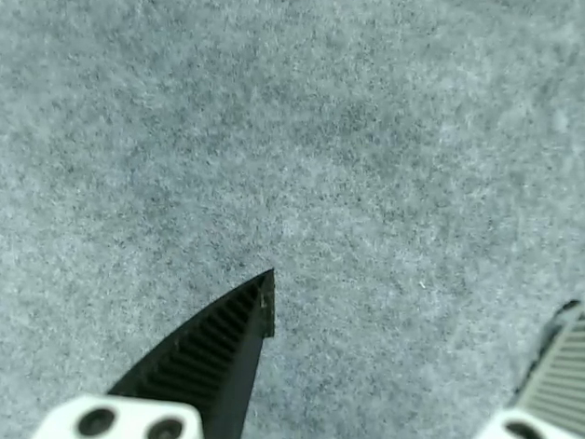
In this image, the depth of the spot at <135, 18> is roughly 0.188 meters.
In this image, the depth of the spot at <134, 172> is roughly 0.194 meters.
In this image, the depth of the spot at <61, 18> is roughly 0.194 meters.
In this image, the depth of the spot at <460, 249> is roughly 0.170 meters.
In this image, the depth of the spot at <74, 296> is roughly 0.205 meters.
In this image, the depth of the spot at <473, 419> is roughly 0.176 meters.
